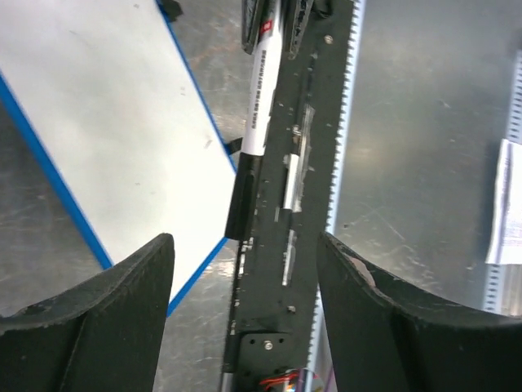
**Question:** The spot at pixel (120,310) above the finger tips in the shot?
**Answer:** no

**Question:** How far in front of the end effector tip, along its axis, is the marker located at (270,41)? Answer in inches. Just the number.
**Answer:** 1.9

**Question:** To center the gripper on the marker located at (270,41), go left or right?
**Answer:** right

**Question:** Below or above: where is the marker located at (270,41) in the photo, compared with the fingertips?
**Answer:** above

